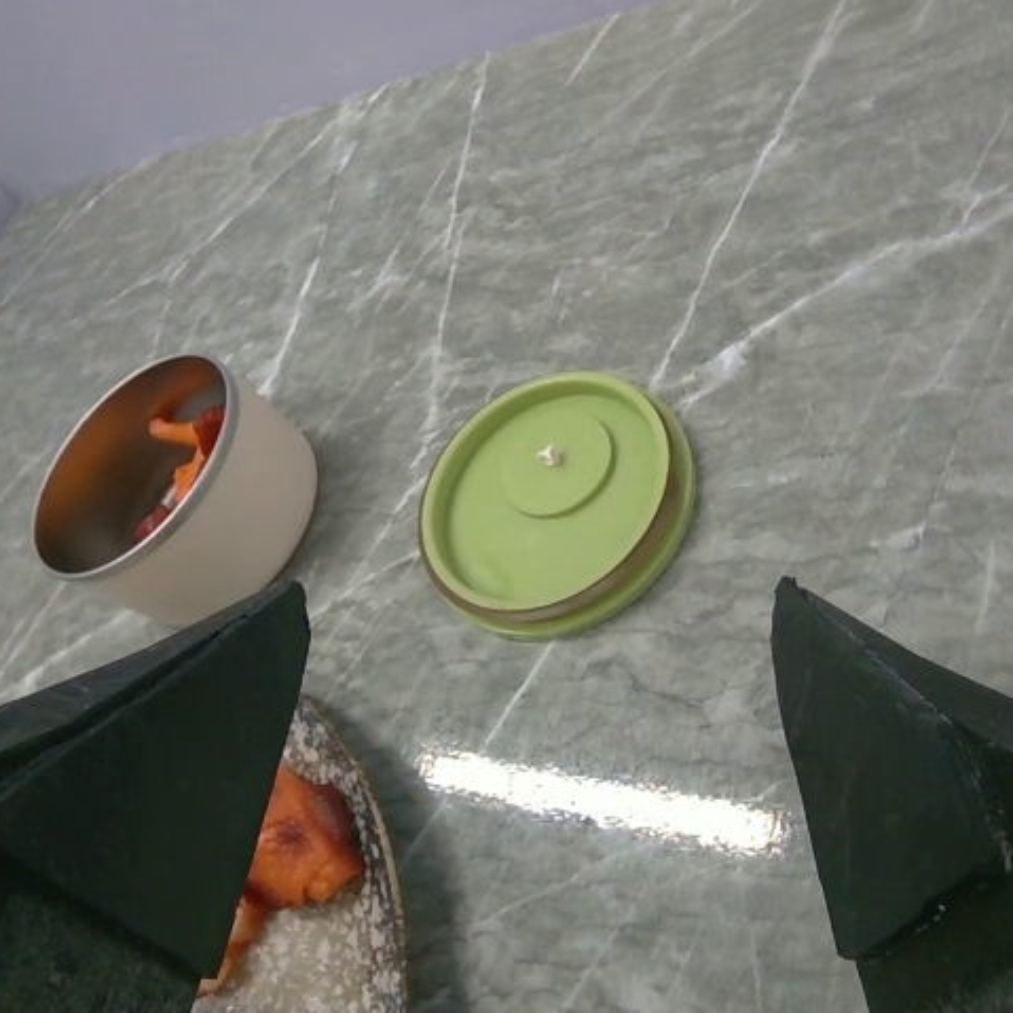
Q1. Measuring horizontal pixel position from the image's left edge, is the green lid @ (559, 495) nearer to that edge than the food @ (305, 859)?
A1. no

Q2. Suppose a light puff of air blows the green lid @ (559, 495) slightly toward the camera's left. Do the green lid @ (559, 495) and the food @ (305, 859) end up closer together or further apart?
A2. closer together

